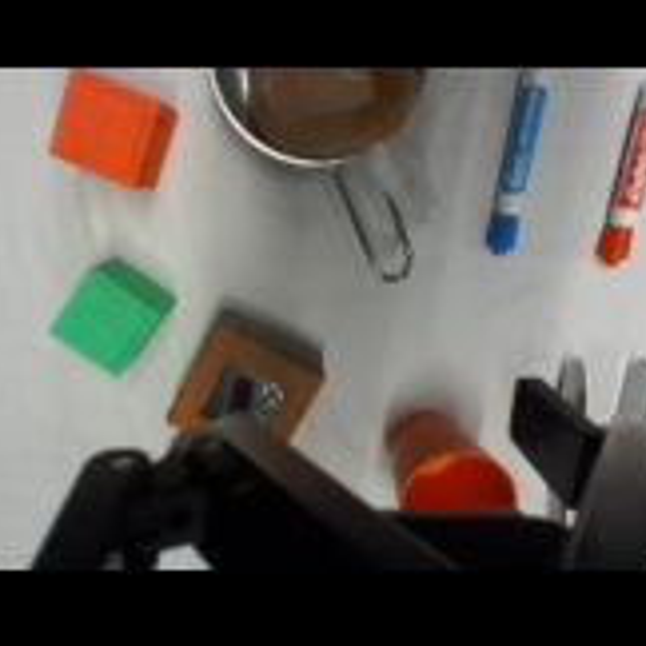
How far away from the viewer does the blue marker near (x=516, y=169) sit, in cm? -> Around 34.8 cm
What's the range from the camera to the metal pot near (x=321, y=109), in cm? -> Around 28.0 cm
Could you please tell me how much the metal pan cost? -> I'm sorry, but the photo can't tell me what the pan cost.
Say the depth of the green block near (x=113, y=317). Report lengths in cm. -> Around 31.4 cm
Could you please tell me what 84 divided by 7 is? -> 84 divided by 7 is 12.
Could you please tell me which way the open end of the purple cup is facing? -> The cup is actually orange rather than purple, and its open end faces the bottom of the picture.
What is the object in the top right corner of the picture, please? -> A red marker.
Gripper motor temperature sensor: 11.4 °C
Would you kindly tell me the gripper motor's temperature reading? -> The gripper motor's temperature reading is 11.4 °C.
